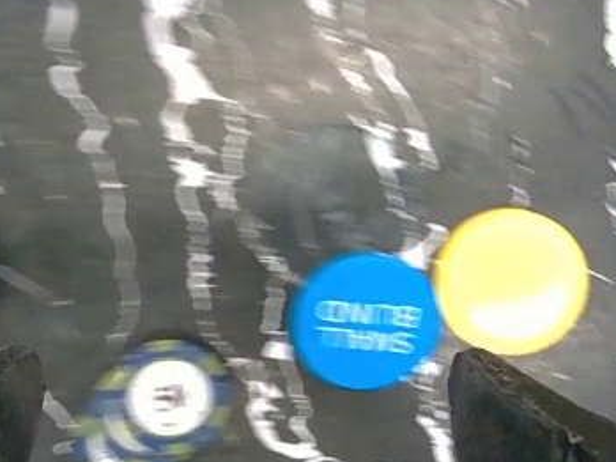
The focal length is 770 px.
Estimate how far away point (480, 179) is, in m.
0.26
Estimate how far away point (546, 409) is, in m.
0.11
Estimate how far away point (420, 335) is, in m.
0.26
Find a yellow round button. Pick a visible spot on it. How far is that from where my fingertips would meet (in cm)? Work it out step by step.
Where the fingertips would meet: at (240, 366), depth ~ 14.9 cm
Yellow round button: at (512, 277), depth ~ 26.2 cm
Forward = object depth - fingertip depth = 26.2 - 14.9 = 11.3 cm
Right of the fingertips ~ 8.7 cm
Down from the fingertips ~ -1.7 cm
Total distance = sqrt(forward**2 + right**2 + down**2) = sqrt(11.3**2 + 8.7**2 + (-1.7)**2) = 14.4 cm
